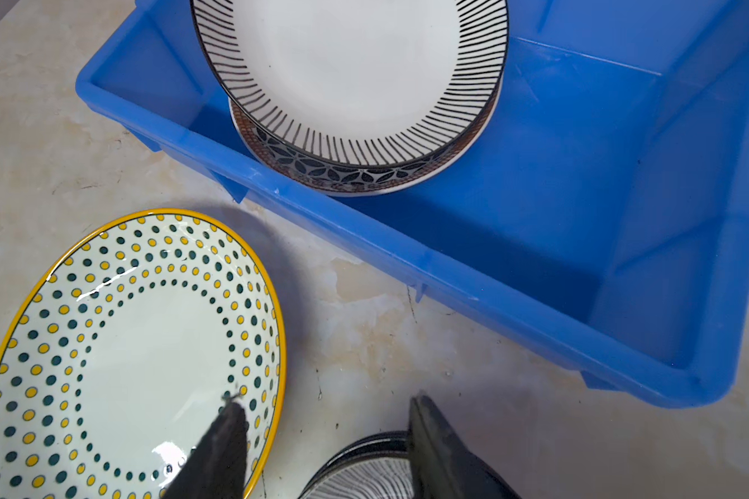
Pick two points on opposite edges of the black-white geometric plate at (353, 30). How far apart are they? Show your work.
Real size ≈ 19.9 cm
Edge pixels: (195, 26), (507, 26)
Size in pixels = 507 − 195 = 312 px
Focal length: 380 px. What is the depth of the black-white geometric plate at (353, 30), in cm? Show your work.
Distance from the camera = focal length × real size / size in pixels = 380 × 19.9 / 312 = 24.2 cm
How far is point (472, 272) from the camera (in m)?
0.156
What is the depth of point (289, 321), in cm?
26.4
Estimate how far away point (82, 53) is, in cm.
42.2
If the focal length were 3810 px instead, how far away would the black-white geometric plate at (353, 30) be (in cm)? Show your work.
Distance from the camera = focal length × real size / size in pixels = 3810 × 19.9 / 312 = 243.0 cm
